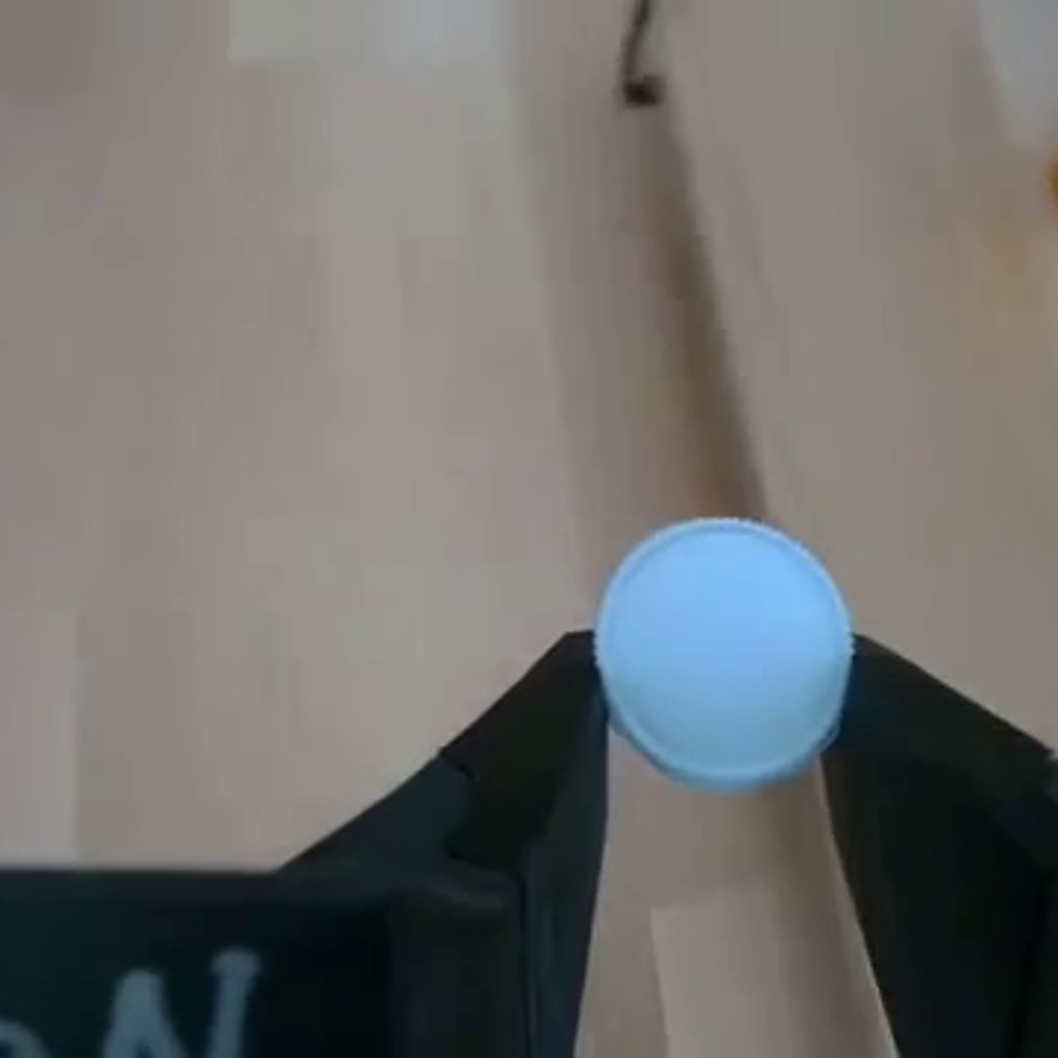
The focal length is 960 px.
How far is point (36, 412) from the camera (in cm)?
27.0
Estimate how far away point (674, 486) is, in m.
0.294
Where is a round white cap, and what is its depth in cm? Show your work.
Position in the image: (727, 653)
Edges: (724, 518), (724, 789)
Size in pixels = 789 - 518 = 271 px
Physical size ~ 2.7 cm
Depth = focal length * physical size / size in pixels = 960 * 2.7 / 271 = 9.6 cm
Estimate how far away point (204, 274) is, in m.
0.292
